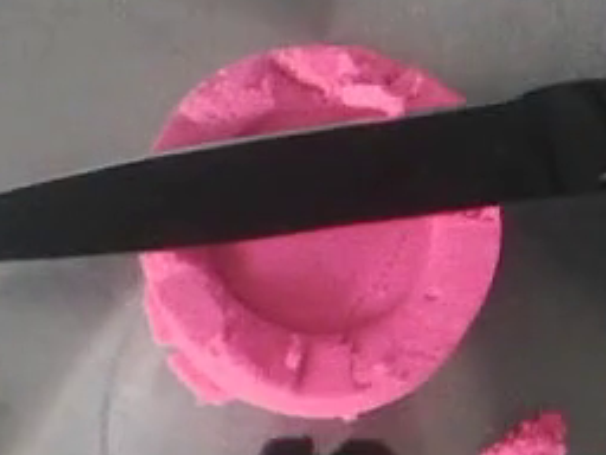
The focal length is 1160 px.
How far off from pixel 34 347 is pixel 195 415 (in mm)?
33

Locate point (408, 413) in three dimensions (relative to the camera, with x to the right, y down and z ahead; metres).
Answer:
(0.019, 0.034, 0.215)

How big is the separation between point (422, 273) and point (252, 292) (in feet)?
0.093

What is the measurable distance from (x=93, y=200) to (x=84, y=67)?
61mm

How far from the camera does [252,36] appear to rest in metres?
0.231

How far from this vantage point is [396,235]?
194 millimetres

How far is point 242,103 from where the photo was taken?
19.6 cm

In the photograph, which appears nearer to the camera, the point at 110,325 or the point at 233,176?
the point at 233,176

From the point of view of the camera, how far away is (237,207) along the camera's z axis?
17.6 centimetres

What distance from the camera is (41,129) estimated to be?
0.745 ft

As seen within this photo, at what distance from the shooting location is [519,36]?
23.0 cm

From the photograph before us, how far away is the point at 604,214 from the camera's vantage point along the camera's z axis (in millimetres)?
222

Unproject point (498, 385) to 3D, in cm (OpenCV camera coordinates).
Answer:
(3.6, 2.9, 21.5)

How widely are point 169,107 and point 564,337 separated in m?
0.088

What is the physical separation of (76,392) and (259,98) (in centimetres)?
6.6

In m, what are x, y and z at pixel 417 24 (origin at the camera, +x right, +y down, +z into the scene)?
(0.023, -0.040, 0.231)

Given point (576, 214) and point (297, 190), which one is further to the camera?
point (576, 214)

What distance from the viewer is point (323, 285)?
19.2cm

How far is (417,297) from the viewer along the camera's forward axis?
0.620 feet
